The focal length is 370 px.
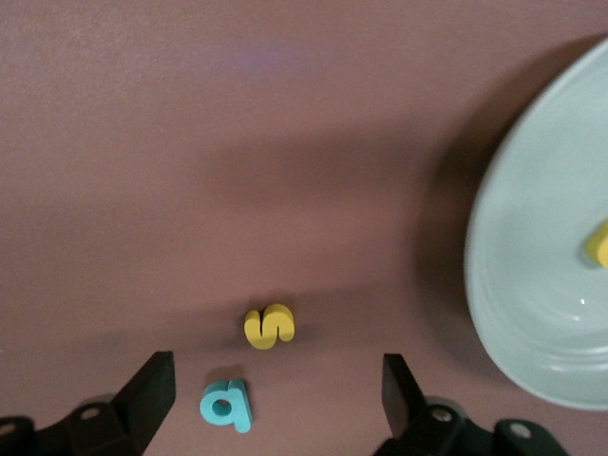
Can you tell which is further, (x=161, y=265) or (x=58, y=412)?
(x=58, y=412)

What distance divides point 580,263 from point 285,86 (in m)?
0.177

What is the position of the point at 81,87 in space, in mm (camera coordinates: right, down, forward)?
(-93, -58, 150)

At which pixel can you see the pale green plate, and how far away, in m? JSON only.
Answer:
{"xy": [532, 285], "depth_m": 0.194}

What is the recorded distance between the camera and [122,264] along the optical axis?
175 millimetres

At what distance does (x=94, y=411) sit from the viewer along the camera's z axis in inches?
4.19

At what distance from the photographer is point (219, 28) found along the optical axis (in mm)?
148

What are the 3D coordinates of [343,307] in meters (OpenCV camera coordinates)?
(0.019, 0.041, 0.193)

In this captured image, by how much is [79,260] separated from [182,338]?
0.063m

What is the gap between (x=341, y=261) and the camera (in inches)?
7.27

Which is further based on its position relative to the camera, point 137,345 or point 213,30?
point 137,345

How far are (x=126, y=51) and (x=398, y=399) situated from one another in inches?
6.60

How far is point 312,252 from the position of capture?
0.182m

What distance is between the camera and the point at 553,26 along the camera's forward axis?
15.8cm

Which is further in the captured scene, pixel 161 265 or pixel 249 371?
pixel 249 371

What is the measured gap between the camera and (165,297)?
18.3 cm

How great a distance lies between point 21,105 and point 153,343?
0.404ft

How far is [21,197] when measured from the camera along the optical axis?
6.35 inches
